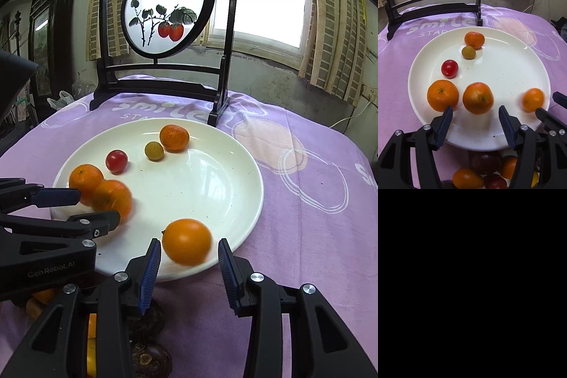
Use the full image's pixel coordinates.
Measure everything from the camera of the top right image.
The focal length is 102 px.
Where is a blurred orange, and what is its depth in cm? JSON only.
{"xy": [478, 98], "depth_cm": 11.8}
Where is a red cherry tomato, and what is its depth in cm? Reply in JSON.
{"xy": [449, 68], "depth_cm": 15.9}
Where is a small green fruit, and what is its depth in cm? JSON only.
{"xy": [468, 52], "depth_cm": 19.0}
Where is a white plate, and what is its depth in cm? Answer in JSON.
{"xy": [518, 66], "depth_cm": 20.3}
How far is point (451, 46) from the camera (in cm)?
21.1
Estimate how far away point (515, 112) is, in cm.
15.3
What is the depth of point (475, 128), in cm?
13.4
